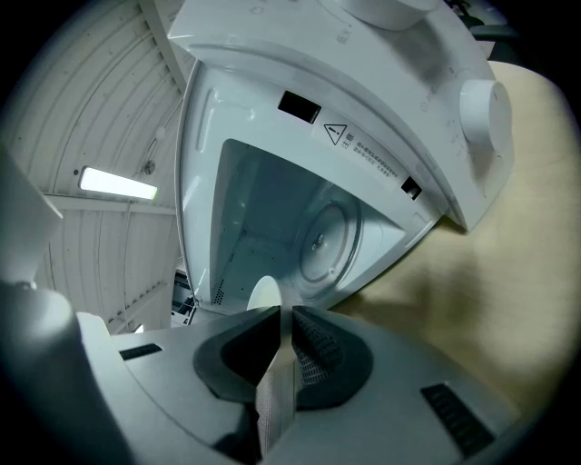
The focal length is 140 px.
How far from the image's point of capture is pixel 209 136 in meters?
0.068

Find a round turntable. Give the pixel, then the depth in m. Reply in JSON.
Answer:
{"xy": [320, 240], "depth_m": 0.294}

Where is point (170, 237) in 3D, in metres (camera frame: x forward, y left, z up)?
(2.731, 2.833, -0.001)

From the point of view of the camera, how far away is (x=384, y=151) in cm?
7.1

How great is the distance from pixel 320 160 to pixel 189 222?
0.401ft

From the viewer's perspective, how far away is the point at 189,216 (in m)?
0.107

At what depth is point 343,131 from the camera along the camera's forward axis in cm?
6.6

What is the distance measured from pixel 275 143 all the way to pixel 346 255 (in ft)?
0.595

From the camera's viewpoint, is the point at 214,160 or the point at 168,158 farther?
the point at 168,158

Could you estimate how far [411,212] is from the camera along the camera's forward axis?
0.100 meters

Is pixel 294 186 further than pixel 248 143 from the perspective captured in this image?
Yes

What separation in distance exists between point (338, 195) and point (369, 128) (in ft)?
0.754

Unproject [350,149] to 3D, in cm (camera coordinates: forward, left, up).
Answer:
(7.3, -4.0, 5.5)

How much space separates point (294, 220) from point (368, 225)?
0.862ft

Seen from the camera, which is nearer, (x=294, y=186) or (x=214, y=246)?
(x=214, y=246)

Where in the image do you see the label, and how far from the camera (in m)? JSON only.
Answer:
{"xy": [339, 131], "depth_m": 0.067}

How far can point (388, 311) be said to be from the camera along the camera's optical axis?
0.145 metres

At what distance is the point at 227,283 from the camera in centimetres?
28.7

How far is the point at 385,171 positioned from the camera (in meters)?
0.080

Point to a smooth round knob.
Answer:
(487,113)
